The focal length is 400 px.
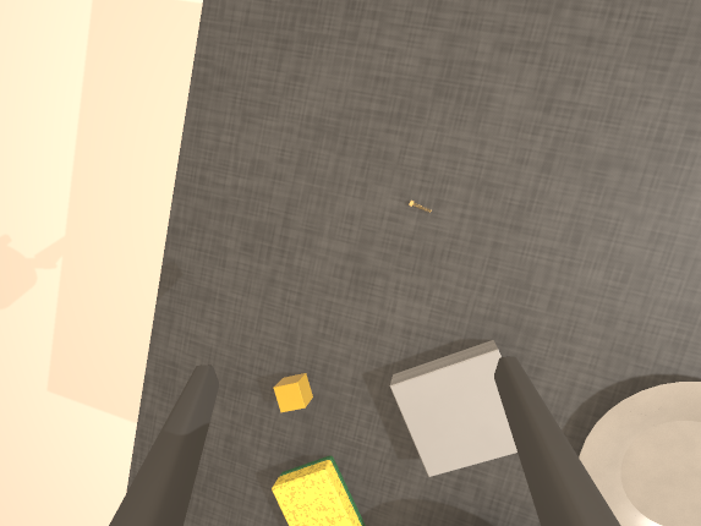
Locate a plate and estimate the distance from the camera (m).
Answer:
[674,471], 0.303 m

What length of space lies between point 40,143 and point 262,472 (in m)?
1.229

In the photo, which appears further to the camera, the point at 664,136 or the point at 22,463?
the point at 22,463

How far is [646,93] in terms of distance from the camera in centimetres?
28.8

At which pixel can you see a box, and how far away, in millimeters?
(455, 410), 311 millimeters

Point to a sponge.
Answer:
(322, 513)

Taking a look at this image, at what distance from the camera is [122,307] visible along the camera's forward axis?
3.770 ft

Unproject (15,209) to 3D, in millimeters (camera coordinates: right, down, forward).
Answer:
(-984, -156, 1195)

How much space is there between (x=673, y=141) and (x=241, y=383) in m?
0.399

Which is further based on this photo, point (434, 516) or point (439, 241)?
point (434, 516)

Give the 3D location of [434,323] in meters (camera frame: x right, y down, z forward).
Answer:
(0.071, 0.051, 0.335)

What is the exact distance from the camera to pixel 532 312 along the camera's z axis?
31.8cm

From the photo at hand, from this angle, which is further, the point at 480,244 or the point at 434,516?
the point at 434,516

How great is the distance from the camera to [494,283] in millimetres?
322

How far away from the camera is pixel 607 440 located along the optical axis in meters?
0.304

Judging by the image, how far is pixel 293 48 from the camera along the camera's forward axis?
0.339 m

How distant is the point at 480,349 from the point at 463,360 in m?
0.019

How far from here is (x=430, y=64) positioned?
31.7 centimetres

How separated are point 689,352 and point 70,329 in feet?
4.626

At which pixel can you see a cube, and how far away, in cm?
(293, 393), 34.3 cm

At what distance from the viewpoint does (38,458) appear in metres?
1.268
